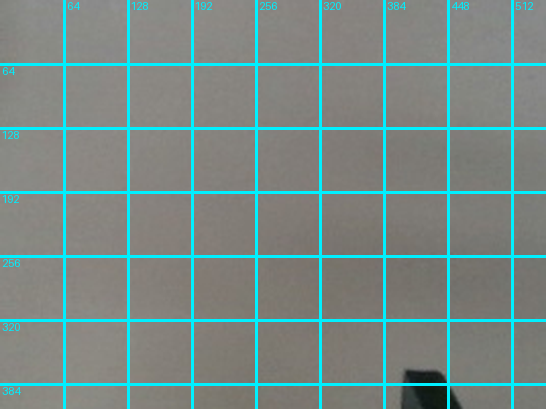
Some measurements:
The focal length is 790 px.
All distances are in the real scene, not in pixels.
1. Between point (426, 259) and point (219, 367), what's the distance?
About 7.9 inches.
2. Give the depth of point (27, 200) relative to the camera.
About 25.8 inches.
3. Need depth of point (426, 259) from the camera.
About 26.9 inches.
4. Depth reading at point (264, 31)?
About 24.8 inches.
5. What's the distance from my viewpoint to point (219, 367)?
About 27.5 inches.
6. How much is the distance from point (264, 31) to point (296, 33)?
About 1.0 inches.
